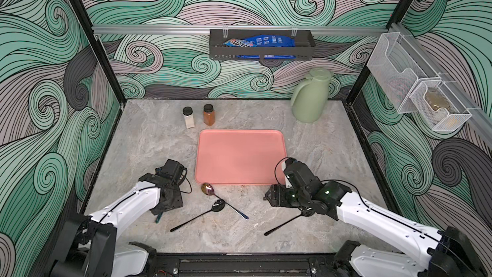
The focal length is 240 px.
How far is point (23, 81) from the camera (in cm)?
66.9
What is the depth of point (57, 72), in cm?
80.5
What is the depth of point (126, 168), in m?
0.982
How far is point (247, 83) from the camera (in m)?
1.215
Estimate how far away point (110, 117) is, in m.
1.164
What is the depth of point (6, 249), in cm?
61.2
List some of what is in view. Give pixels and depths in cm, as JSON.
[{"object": "orange spice jar", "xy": [209, 113], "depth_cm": 107.7}, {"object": "white spice jar", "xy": [187, 111], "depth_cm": 105.9}]
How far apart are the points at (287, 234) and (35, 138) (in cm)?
85.1
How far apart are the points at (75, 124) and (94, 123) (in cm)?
12.2
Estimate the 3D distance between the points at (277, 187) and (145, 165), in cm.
55.0
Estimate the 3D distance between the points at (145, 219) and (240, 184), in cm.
36.6
